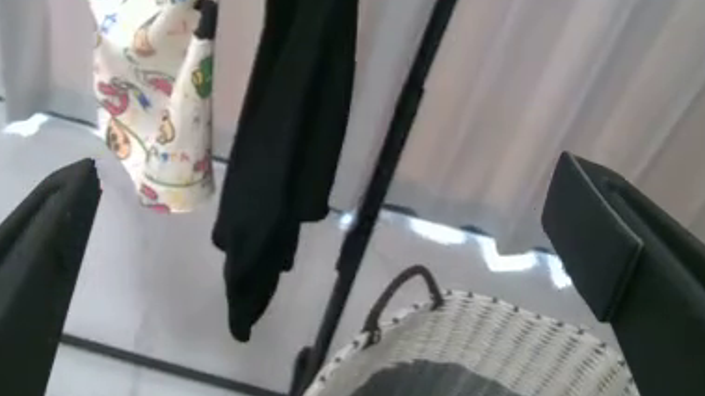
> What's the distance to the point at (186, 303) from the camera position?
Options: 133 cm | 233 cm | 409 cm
133 cm
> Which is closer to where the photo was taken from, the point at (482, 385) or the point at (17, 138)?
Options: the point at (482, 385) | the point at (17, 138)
the point at (482, 385)
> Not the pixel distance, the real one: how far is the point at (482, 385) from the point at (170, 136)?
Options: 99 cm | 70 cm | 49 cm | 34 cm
70 cm
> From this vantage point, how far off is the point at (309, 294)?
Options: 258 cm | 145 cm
145 cm
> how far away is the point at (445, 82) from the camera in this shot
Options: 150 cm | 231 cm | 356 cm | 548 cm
150 cm
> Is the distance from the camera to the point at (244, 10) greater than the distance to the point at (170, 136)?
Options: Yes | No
Yes
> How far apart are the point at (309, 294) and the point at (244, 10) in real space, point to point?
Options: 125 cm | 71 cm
71 cm
